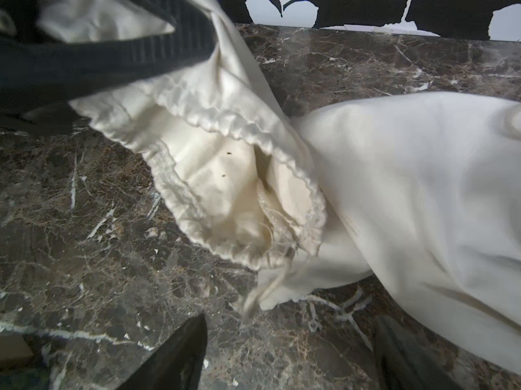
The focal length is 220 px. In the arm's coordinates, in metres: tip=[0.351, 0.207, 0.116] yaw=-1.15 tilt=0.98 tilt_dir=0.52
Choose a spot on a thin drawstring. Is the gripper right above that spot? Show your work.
Thin drawstring: pixel (518, 134)
Spot straight below the gripper: (306, 327)
Offset right in the image ≈ 0.129 m
Offset up in the image ≈ 0.087 m
Image right, in the arm's axes = (cos(yaw), sin(yaw)) = (cos(-1.15), sin(-1.15)) = (0.408, -0.913)
Image up, in the arm's axes = (-sin(yaw), cos(yaw)) = (0.913, 0.408)
Move = offset right × image right + offset up × image up = 0.129 × (0.408, -0.913) + 0.087 × (0.913, 0.408) = (0.132, -0.082) m
New position = tip + move = (0.351, 0.207) + (0.132, -0.082) = (0.483, 0.125) m
Length of the move = √(0.132² + (-0.082)²) = 0.155 m
Lined up (within 0.02 m)? 0.155 ≥ 0.02, so no
